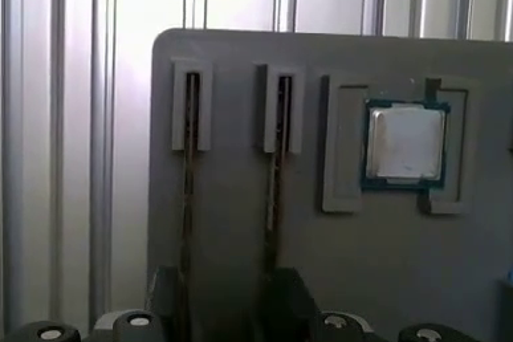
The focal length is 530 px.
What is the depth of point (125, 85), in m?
0.226
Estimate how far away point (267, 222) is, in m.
0.225
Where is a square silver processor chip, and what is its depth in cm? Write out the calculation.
Location: (406, 133)
Edge pixels: (403, 182), (407, 104)
Apparent size = sqrt((407 - 403)^2 + (182 - 104)^2) = 78 px
Real size ≈ 3.2 cm
Depth = focal length * real size / apparent size = 530 * 3.2 / 78 = 21.7 cm
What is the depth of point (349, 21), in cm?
22.7
